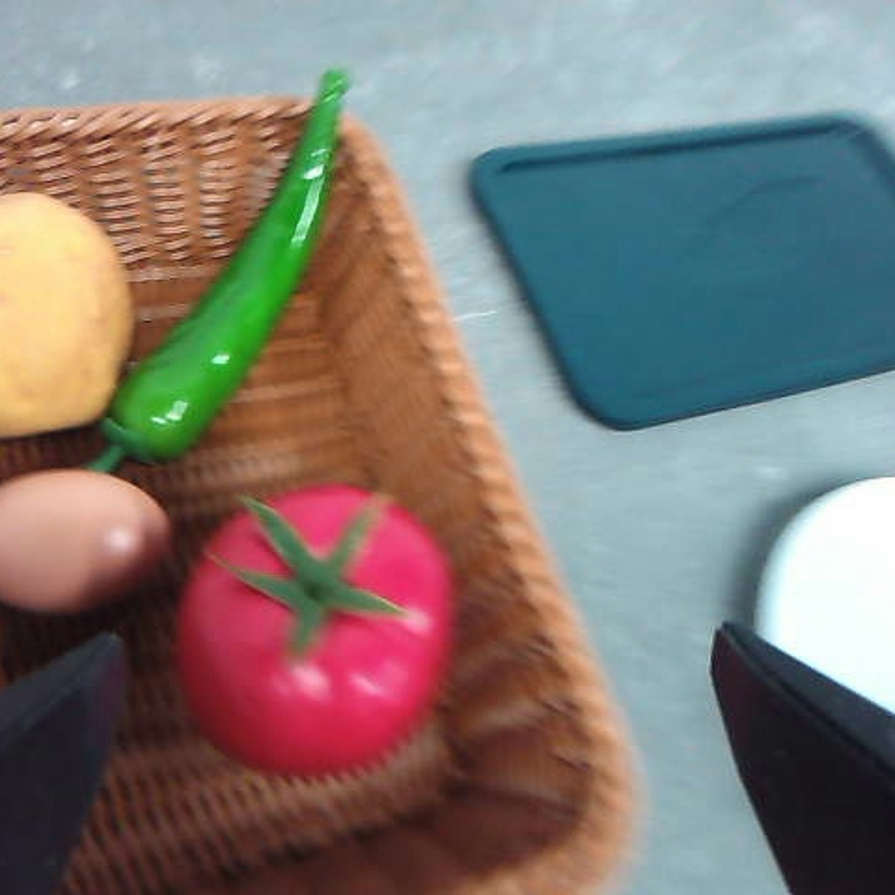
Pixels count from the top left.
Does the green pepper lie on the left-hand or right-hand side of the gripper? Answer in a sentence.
Measured against the claw, the green pepper lies left.

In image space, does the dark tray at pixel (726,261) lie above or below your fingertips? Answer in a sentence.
The dark tray at pixel (726,261) appears above the fingertips in the picture.

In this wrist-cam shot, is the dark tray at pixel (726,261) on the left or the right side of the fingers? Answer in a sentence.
Relative to the gripper, the dark tray is on the right.

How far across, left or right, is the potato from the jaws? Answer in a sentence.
The horizontal offset in the image from the tool tip to the potato is 125 mm left.

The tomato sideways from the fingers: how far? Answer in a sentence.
In the left-right direction, the tomato is displaced from the claw by 28 mm left.

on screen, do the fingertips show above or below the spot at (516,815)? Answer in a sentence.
The fingertips appear above the spot at (516,815) in the picture.

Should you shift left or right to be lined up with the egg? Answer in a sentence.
From the hand's current position, the egg is to the left.

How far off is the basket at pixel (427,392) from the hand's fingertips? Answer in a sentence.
The separation between the fingertips and the basket measures 178 mm.

